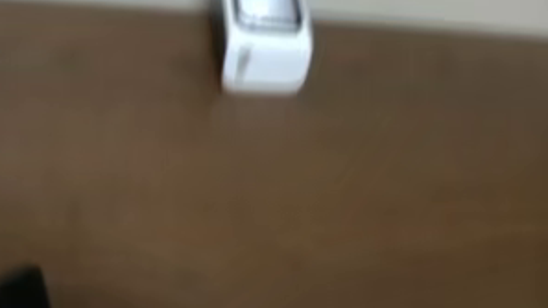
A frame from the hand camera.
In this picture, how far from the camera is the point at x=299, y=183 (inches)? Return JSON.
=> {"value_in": 21.4}
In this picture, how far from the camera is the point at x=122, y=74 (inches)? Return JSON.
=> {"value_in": 23.0}
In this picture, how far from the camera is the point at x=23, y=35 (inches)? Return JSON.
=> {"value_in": 23.0}
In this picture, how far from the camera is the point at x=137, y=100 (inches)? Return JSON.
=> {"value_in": 22.2}
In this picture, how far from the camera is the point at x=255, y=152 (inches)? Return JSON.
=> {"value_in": 21.9}
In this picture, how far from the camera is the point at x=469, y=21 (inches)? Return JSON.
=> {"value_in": 33.2}
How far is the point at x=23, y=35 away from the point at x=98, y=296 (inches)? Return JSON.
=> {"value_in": 11.3}
